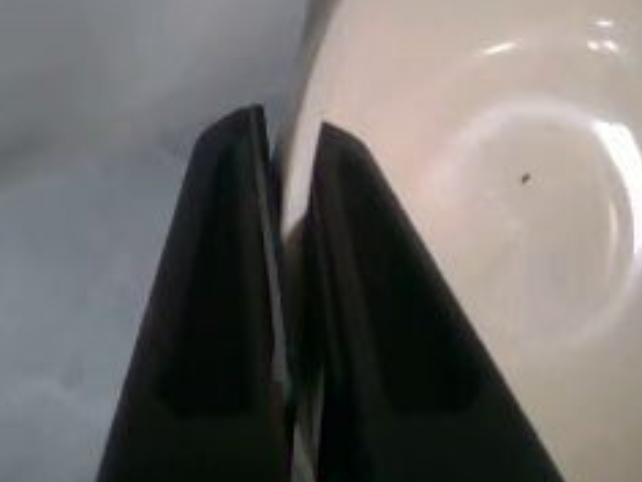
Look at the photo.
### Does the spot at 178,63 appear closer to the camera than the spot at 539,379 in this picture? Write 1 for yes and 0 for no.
0

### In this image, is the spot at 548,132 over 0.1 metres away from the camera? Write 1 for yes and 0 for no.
1

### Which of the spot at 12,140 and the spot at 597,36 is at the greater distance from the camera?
The spot at 12,140.

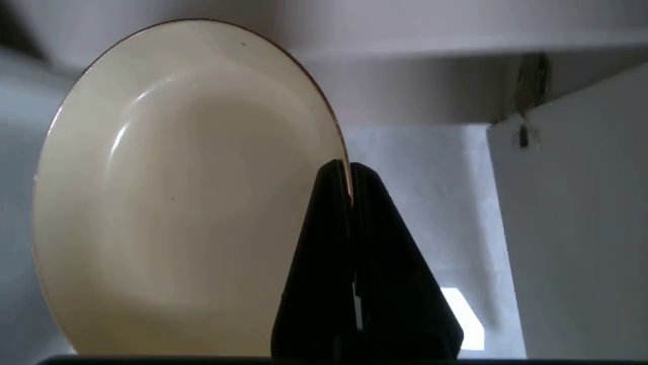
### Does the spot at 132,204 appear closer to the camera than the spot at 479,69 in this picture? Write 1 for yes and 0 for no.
1

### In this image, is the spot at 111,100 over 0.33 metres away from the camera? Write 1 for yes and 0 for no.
0

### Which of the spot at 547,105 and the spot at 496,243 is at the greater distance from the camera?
The spot at 496,243.

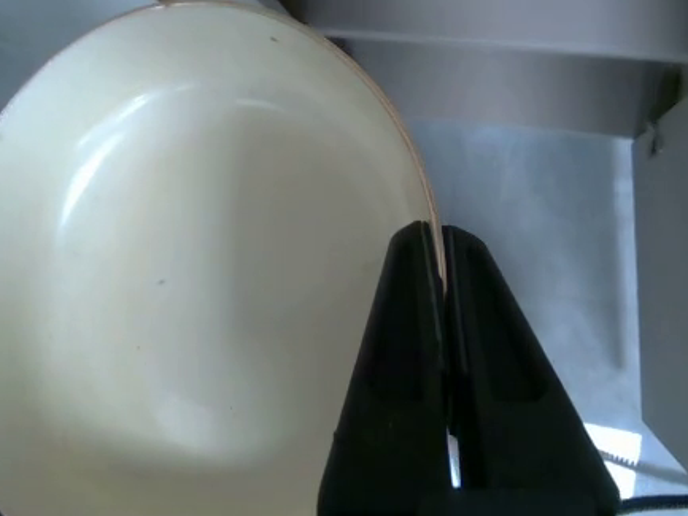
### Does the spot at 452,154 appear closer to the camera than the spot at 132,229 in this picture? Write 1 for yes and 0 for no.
0

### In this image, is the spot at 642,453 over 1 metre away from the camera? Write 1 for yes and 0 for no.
0

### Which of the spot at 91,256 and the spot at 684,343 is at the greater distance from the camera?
The spot at 684,343.

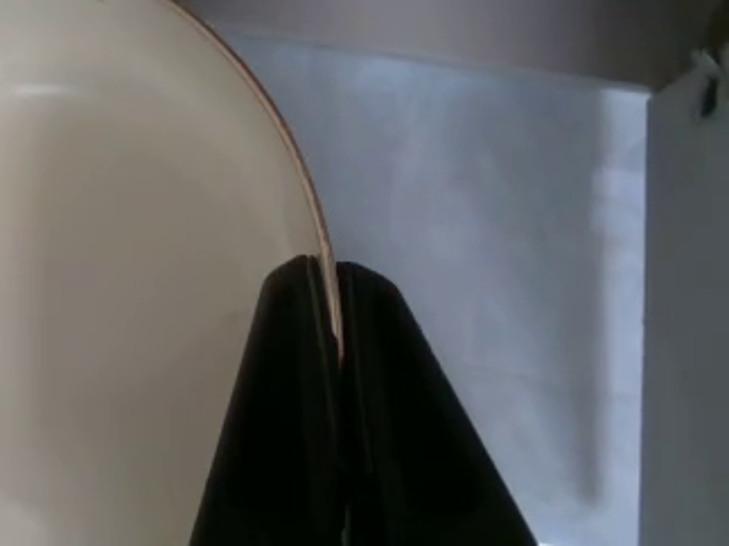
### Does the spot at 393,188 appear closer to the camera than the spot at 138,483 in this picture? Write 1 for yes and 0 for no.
0

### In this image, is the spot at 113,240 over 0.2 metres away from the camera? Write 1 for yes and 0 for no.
0

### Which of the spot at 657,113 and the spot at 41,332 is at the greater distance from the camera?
The spot at 657,113.

